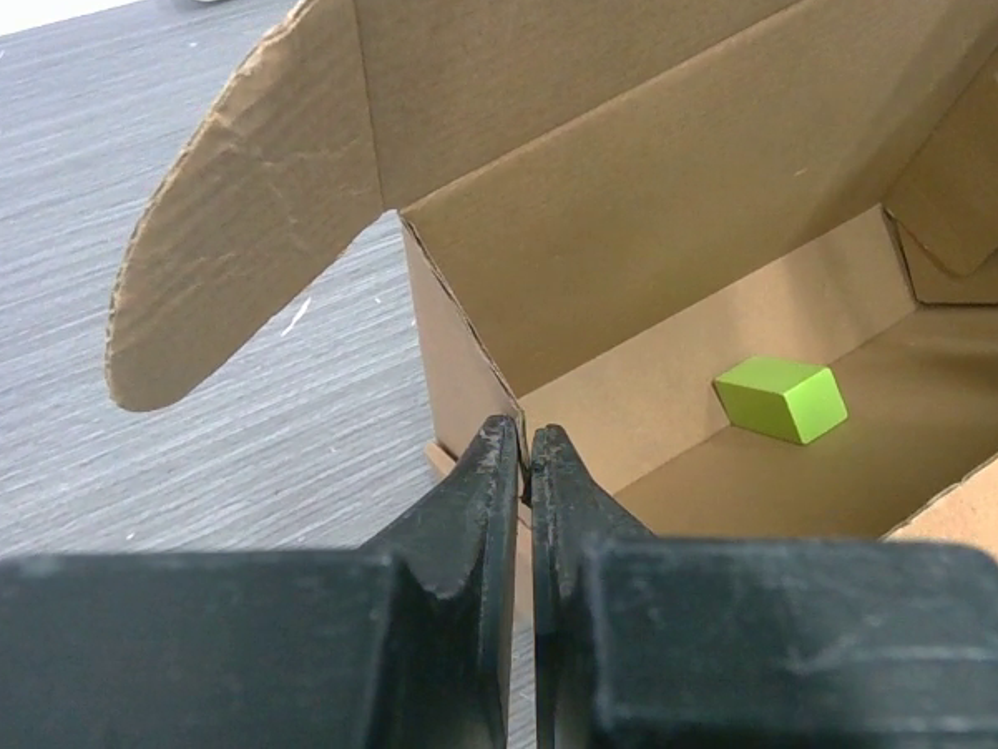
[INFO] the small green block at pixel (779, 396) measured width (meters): 0.034
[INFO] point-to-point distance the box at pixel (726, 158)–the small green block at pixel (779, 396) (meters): 0.113
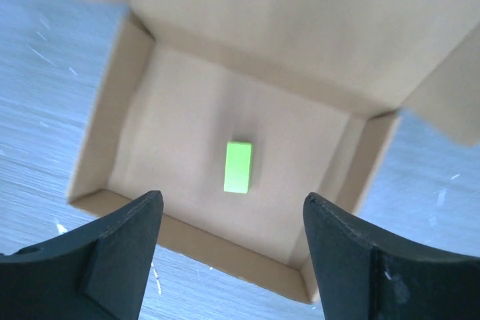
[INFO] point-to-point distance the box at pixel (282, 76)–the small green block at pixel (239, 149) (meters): 0.083
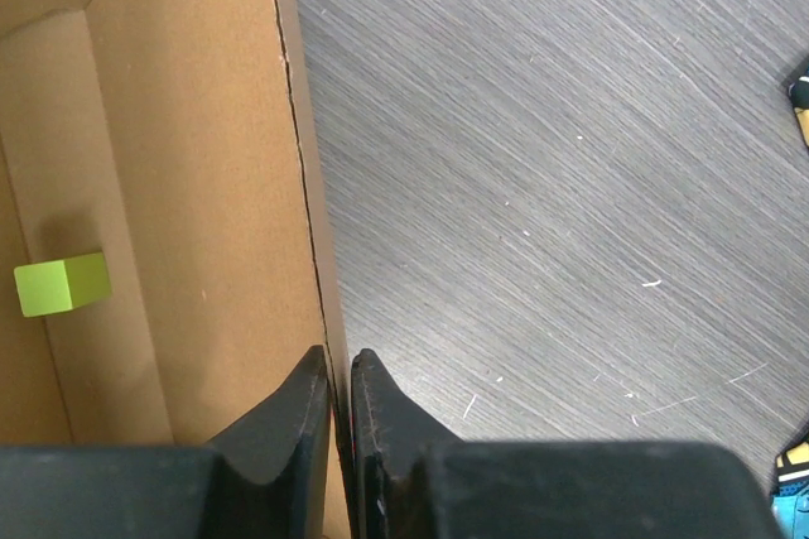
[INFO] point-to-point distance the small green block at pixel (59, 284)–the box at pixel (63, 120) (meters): 0.085
